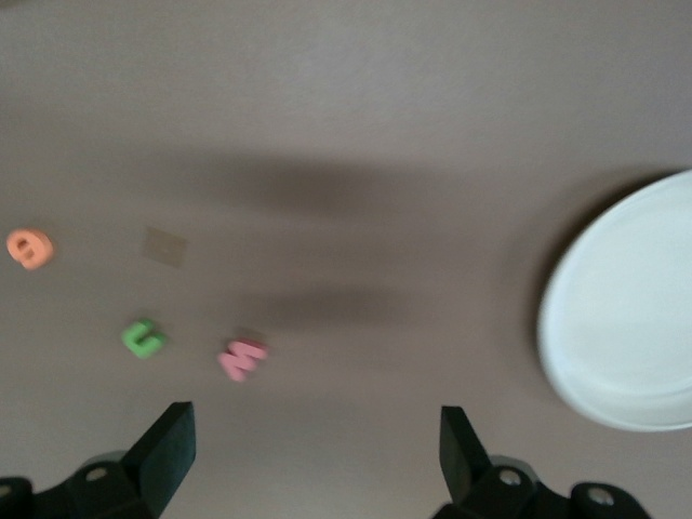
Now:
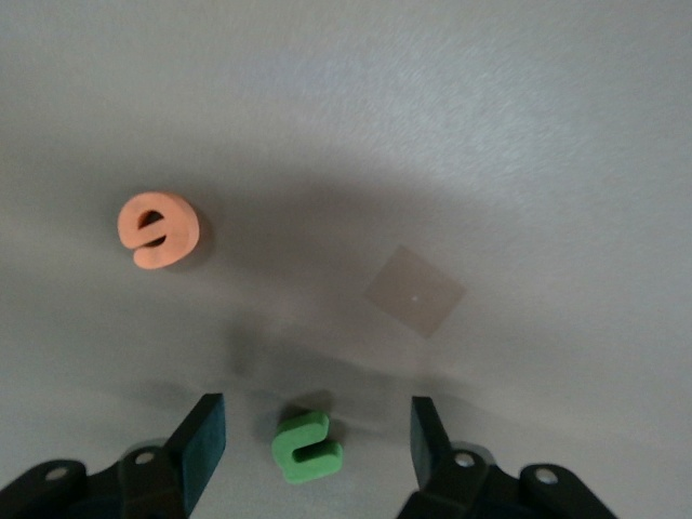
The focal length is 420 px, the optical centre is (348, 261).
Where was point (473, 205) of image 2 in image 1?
[173, 199]
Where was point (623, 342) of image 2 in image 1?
[274, 247]
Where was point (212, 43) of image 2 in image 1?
[23, 153]
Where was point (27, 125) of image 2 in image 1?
out of view
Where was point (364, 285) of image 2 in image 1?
[139, 250]
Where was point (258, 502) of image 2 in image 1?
[135, 374]
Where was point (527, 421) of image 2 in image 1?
[246, 298]
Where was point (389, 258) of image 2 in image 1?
[146, 234]
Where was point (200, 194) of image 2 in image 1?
[46, 225]
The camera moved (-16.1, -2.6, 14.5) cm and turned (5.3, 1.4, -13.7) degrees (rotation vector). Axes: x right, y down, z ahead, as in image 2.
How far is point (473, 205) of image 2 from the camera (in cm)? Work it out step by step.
In image 1: (173, 199)
Lens distortion: small
Without the rotation = (173, 199) rotated by (-5.3, -1.4, 13.7) degrees = (179, 197)
Parallax in x = 179 − 473 = -294 px
Pixels from centre = 179 − 348 = -169 px
Depth = (focal length × move right − pixels from centre × move ahead) ÷ parallax = (420 × (-16.1) − (-169) × 14.5) ÷ (-294) = (-6762 − (-2450.5)) ÷ (-294) = -4311.5 ÷ (-294) = 14.7 cm
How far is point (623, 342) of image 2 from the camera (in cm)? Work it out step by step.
In image 1: (274, 247)
Lens distortion: small
Without the rotation = (274, 247) rotated by (-5.3, -1.4, 13.7) degrees = (264, 267)
Parallax in x = 264 − 623 = -359 px
Pixels from centre = 264 − 348 = -84 px
Depth = (focal length × move right − pixels from centre × move ahead) ÷ parallax = (420 × (-16.1) − (-84) × 14.5) ÷ (-359) = (-6762 − (-1218)) ÷ (-359) = -5544 ÷ (-359) = 15.4 cm
